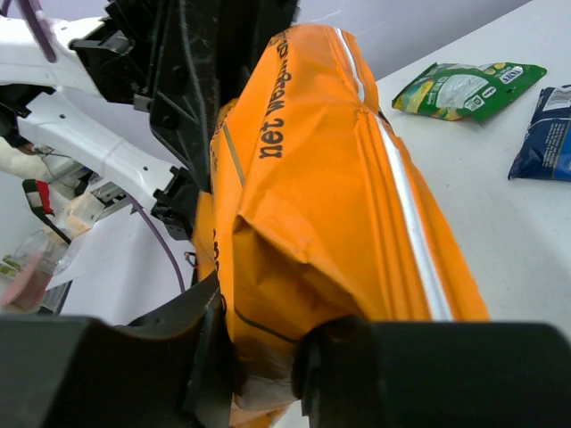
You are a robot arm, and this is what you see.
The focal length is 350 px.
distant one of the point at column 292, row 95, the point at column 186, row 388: The point at column 292, row 95
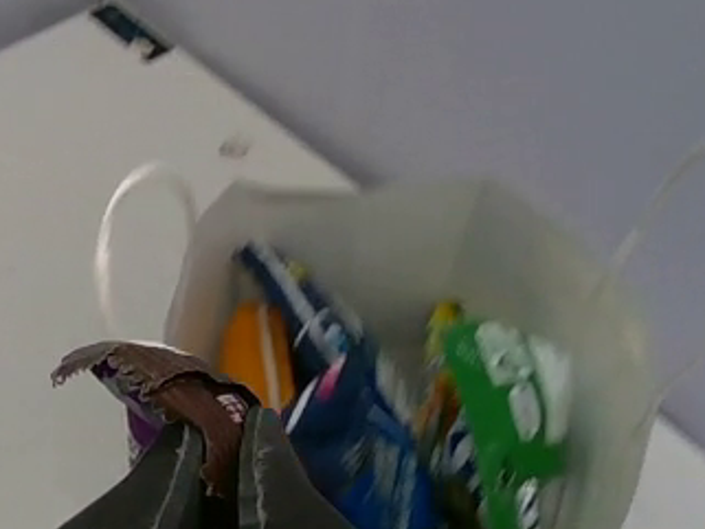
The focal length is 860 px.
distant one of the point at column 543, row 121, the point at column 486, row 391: The point at column 543, row 121
